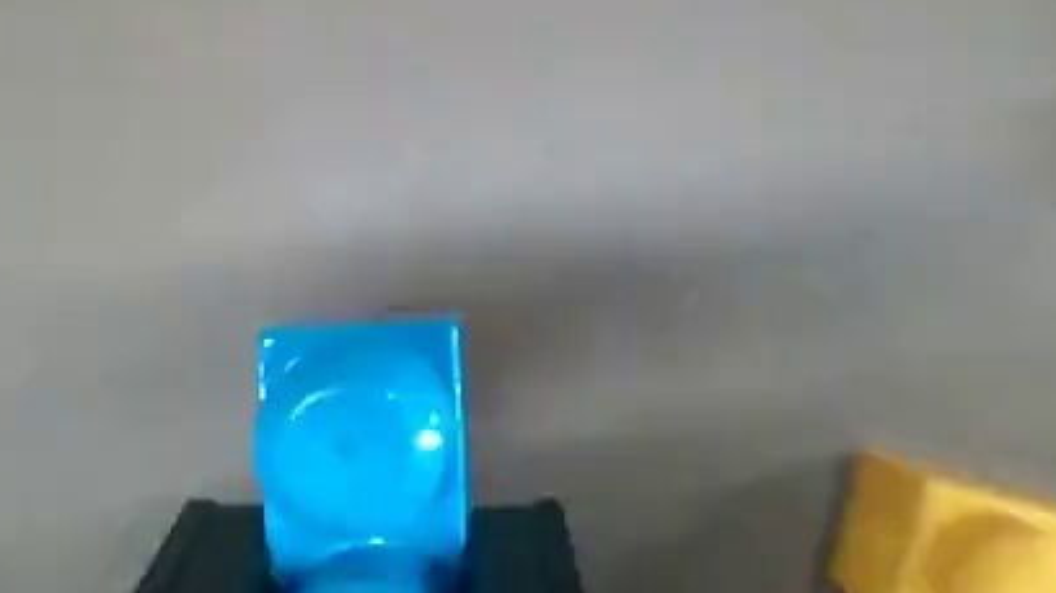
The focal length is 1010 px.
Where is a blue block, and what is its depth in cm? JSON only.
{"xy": [363, 480], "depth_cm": 12.3}
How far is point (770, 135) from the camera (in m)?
0.232
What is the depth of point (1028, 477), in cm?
22.5
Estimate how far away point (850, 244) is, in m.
0.230
